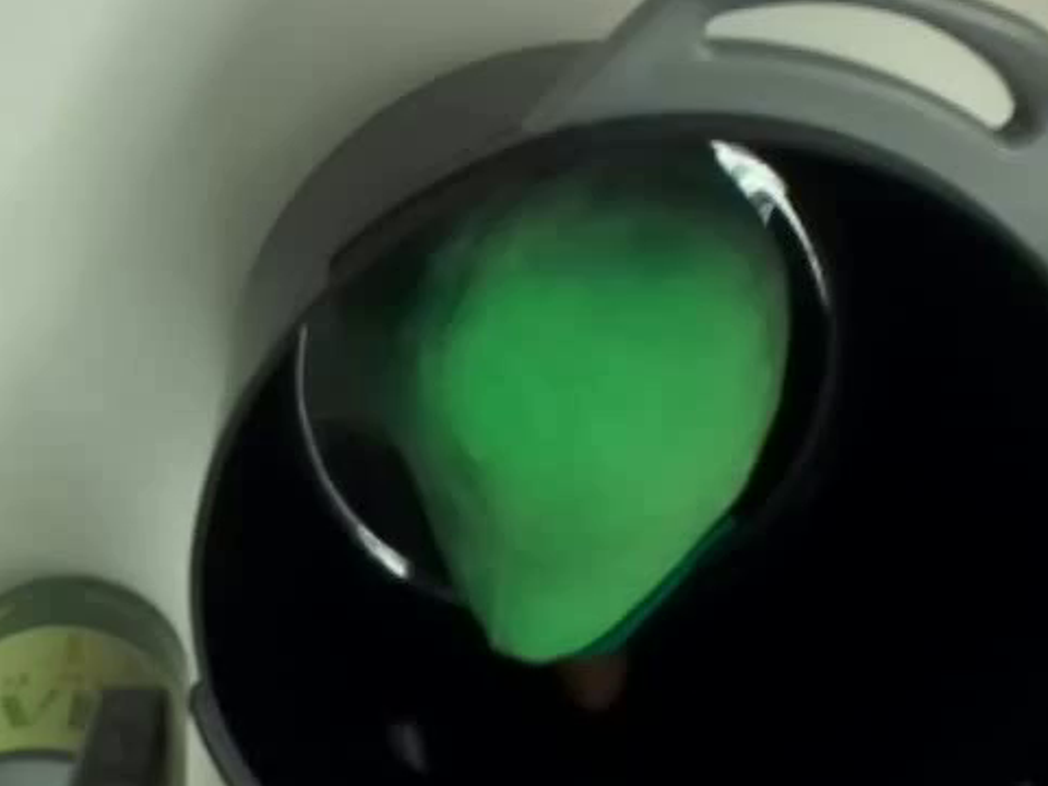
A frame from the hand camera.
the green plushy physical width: 49 millimetres.
